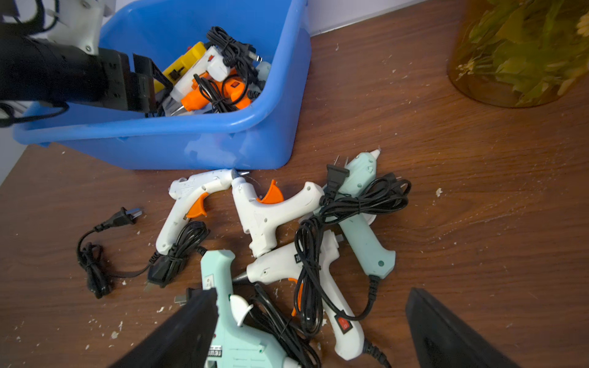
**Question:** Find the depth of the mint green glue gun @ (220, 270). Measure in mm.
**Answer:** 225mm

**Question:** distance left right from fingers to the mint green glue gun @ (220, 270), in mm?
**Answer:** 97mm left

